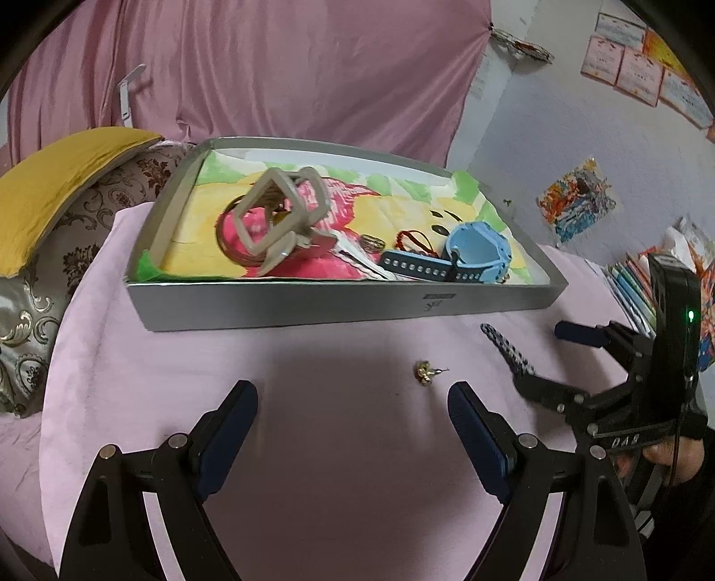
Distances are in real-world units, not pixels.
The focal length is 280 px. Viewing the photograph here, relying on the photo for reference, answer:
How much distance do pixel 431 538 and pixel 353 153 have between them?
1.254 ft

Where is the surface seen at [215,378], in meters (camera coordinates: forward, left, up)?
(0.116, 0.065, -0.032)

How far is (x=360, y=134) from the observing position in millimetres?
1066

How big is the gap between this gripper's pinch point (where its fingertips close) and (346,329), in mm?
35

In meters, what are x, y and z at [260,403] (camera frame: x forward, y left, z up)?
(0.116, 0.042, -0.042)

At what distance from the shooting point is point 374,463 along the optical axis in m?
0.111

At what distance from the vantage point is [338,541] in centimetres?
8.3

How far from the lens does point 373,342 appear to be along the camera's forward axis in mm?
155

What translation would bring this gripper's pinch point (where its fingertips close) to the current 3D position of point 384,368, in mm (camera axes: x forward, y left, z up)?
(15, -17, 4)

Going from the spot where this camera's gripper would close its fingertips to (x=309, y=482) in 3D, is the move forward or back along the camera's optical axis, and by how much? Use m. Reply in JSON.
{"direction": "back", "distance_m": 0.032}

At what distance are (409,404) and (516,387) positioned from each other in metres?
0.086

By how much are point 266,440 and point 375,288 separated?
0.284 feet

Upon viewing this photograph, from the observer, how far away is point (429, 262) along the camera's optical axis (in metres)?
0.179

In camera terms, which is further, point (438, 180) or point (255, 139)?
point (438, 180)

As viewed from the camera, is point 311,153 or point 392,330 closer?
point 392,330

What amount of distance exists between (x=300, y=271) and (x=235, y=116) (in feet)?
3.838

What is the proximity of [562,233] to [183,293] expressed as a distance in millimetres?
1236

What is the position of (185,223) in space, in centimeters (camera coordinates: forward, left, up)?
(17.4, 12.9, 6.8)

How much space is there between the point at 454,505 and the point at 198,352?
148 mm

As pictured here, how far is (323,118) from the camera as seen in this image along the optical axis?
3.184 feet

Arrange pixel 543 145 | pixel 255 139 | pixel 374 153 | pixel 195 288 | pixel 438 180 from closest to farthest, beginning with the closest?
pixel 195 288 < pixel 255 139 < pixel 374 153 < pixel 438 180 < pixel 543 145

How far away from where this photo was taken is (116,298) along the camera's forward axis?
0.122 meters

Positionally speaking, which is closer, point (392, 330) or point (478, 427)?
point (478, 427)

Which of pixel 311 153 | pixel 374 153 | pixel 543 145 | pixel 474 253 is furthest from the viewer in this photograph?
pixel 543 145

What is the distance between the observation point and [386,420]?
0.126 m

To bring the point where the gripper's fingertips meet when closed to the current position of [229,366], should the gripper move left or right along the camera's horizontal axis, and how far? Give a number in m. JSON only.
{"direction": "left", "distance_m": 0.060}

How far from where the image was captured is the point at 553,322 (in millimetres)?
231
